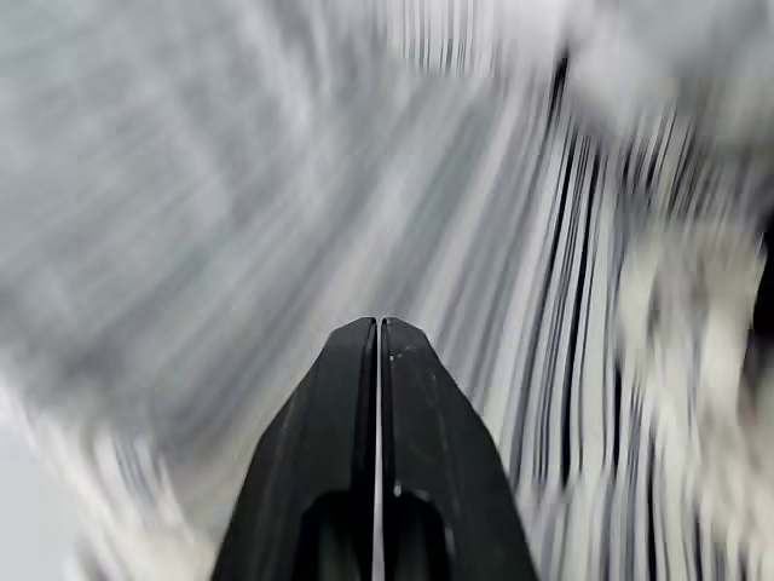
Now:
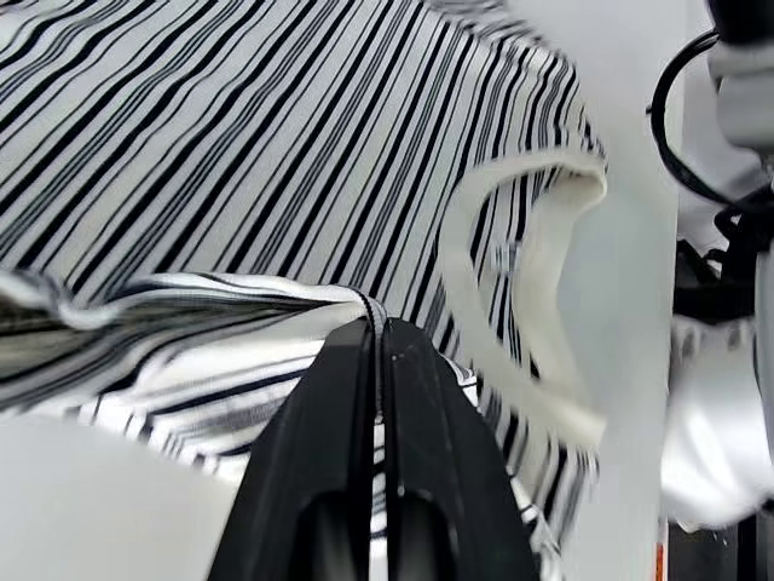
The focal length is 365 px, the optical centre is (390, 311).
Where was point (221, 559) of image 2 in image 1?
on the gripper
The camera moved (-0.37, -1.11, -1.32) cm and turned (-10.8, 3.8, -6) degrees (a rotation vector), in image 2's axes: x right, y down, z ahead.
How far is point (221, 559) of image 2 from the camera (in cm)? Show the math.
Match in image 1: it moves with the camera, so can't triangulate
Depth by eye ≈ 4.9 cm
